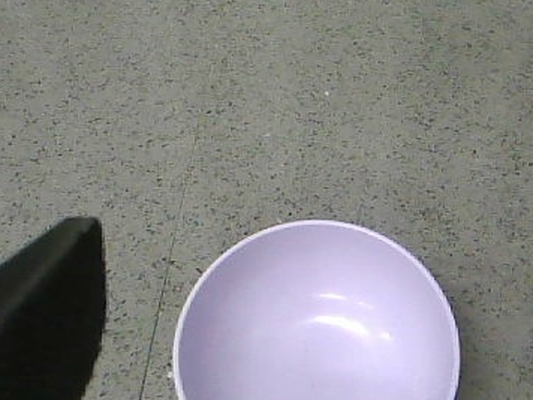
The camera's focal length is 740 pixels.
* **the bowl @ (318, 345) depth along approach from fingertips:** 0.220 meters.
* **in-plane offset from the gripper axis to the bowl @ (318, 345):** Left by 0.003 meters, down by 0.198 meters.
